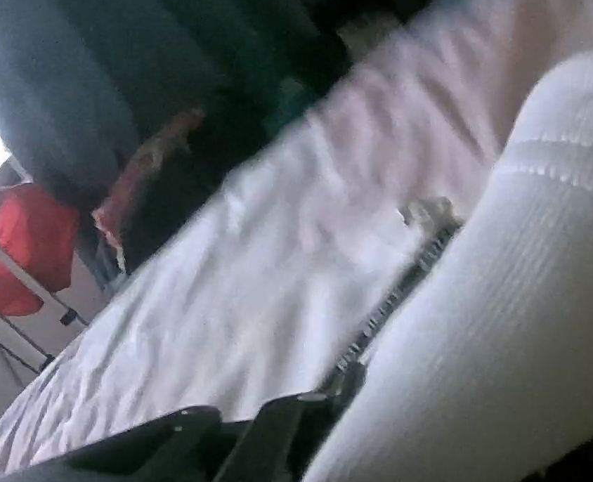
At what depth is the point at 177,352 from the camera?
14.67 inches

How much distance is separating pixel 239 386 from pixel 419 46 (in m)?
0.372

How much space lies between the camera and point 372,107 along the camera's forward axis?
1.441 feet

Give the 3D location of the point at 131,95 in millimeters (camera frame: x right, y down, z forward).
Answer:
(-457, -389, 1337)

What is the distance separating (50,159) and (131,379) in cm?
115.8

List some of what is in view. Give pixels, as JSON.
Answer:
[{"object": "zip tape", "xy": [405, 284]}]

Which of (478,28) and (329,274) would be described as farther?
(478,28)

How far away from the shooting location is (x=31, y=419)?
0.476 meters

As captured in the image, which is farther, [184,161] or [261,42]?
[261,42]

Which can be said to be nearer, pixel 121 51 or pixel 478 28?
pixel 478 28

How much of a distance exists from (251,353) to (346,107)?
0.267 metres

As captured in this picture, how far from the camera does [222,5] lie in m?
1.302

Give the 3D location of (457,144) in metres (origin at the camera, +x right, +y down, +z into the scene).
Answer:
(0.101, -0.062, 0.319)

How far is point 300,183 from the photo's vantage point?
0.424m

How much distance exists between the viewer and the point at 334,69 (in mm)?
1000

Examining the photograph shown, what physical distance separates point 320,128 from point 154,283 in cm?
21.7

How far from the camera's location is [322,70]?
3.217ft

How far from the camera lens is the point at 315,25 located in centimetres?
135.2
